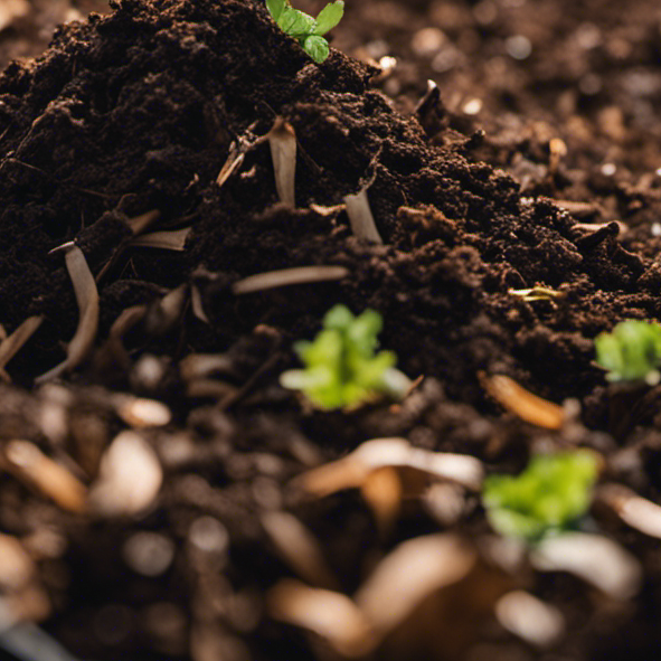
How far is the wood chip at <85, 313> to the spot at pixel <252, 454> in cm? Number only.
10.5

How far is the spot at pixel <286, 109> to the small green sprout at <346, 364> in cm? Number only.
14.0

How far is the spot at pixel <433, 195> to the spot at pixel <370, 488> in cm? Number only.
16.0

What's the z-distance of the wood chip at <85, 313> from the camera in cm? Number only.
57.5

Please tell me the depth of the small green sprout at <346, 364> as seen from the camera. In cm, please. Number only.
50.5

